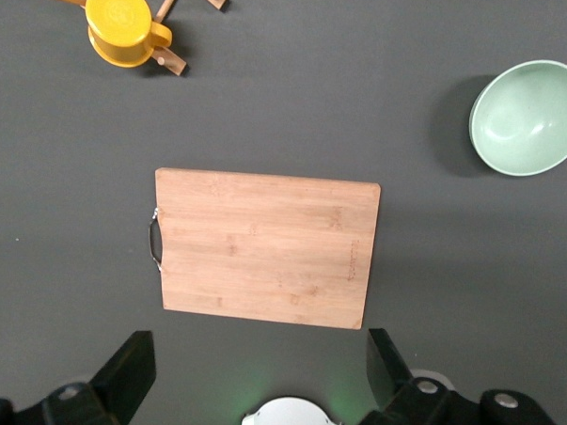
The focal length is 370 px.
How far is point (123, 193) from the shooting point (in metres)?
0.568

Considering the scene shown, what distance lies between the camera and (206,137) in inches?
20.91

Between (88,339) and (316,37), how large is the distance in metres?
0.635

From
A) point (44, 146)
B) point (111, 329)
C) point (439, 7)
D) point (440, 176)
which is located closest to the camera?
point (439, 7)

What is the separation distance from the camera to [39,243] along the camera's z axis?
609 millimetres

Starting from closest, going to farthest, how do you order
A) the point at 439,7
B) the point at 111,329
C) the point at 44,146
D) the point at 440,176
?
1. the point at 439,7
2. the point at 440,176
3. the point at 44,146
4. the point at 111,329

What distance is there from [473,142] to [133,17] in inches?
16.86

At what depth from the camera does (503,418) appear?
0.089 meters

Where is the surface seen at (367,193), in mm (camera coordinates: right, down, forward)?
(119, -27, 518)

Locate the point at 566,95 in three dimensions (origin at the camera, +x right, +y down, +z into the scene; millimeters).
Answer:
(344, -142, 439)

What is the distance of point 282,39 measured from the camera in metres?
0.484

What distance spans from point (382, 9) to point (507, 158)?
251 mm

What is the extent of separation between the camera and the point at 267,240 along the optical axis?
55.4cm

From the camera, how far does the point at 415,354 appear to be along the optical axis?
600mm

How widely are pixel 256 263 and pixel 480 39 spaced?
1.422ft

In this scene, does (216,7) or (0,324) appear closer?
(216,7)

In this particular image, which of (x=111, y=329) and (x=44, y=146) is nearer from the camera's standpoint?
(x=44, y=146)

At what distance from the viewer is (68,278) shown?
0.623 metres

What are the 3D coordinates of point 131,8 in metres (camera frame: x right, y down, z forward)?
(-0.168, -0.225, 0.401)

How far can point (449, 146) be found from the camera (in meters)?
0.502

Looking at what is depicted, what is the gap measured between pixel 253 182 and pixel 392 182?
0.201 metres

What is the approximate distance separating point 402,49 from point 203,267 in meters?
0.426

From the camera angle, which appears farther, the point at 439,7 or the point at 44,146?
the point at 44,146
